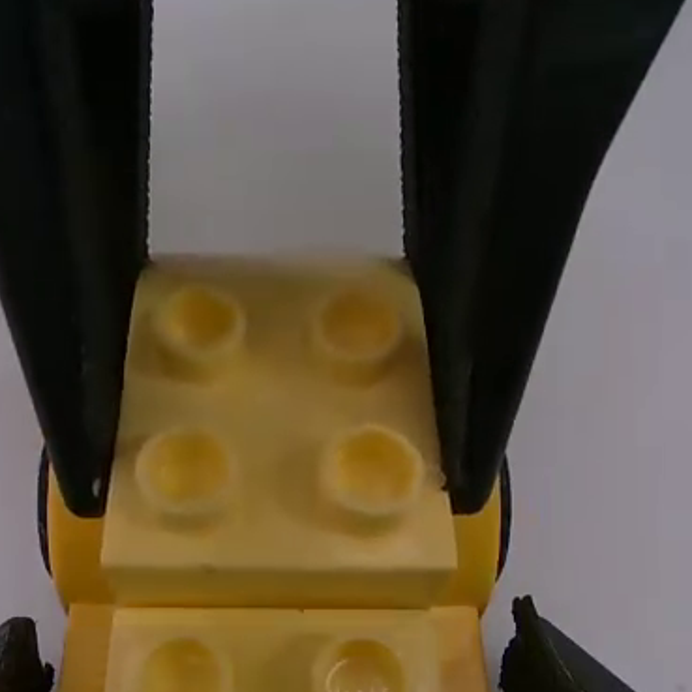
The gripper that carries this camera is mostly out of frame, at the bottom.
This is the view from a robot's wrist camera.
Which gripper-frame move puts the fingers right at the pale yellow block at <278, 419>?
a) 1 millimetre to the right, 38 millimetres down, 4 millimetres back
b) 1 millimetre to the right, 38 millimetres up, 4 millimetres back
-> b
